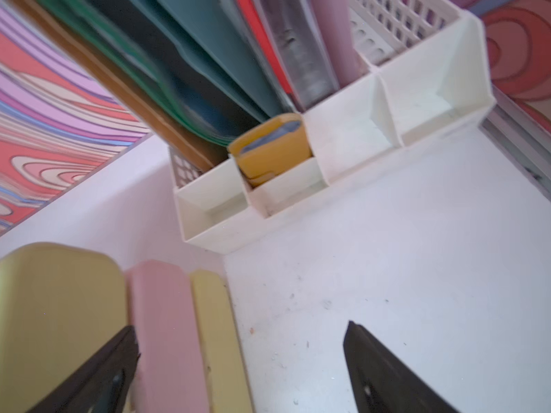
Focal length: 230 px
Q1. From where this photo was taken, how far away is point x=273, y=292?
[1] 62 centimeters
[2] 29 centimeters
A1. 2

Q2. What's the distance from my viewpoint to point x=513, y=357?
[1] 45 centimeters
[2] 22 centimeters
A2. 2

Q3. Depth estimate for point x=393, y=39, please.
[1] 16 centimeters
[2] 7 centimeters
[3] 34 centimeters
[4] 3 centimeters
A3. 3

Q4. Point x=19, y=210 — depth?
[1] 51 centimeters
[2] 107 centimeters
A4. 1

